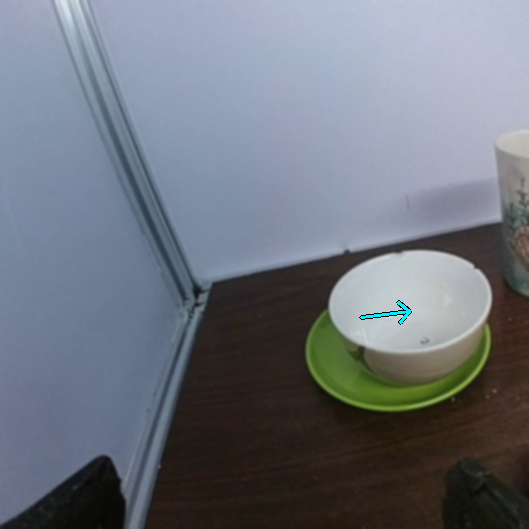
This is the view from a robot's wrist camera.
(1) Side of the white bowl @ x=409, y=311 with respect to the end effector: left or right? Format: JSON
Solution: {"result": "right"}
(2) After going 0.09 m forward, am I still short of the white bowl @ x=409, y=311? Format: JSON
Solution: {"result": true}
